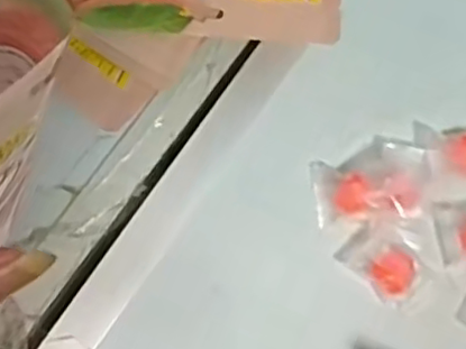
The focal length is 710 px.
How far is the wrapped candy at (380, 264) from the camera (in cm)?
37.3
